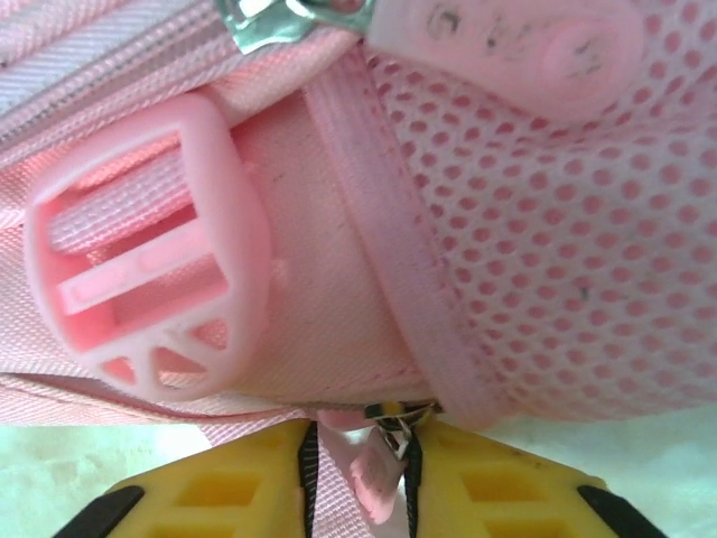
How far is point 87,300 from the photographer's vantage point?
0.209ft

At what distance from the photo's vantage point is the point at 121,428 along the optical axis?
11.9 cm

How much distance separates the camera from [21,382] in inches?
3.35

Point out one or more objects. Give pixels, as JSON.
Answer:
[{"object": "pink plastic buckle", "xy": [146, 291]}, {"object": "mesh pocket", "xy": [560, 224]}]

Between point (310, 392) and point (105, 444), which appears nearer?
point (310, 392)

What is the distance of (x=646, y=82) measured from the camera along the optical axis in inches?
2.05

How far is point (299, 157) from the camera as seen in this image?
6.5 cm

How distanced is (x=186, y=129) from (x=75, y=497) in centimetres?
12.2

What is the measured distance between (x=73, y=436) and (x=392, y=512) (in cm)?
9.1

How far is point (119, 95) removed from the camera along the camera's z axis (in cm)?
6.0

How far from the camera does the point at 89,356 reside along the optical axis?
6.4 centimetres

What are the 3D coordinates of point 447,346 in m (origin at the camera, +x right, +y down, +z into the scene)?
(0.013, 0.011, 0.067)

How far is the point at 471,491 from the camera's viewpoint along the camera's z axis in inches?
2.84

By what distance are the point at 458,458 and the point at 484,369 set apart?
0.054ft

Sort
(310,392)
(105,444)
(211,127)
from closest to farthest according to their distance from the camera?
(211,127), (310,392), (105,444)

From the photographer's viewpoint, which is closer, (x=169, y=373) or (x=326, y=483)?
(x=169, y=373)

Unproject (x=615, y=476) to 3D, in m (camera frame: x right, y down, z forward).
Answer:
(0.058, 0.046, 0.098)
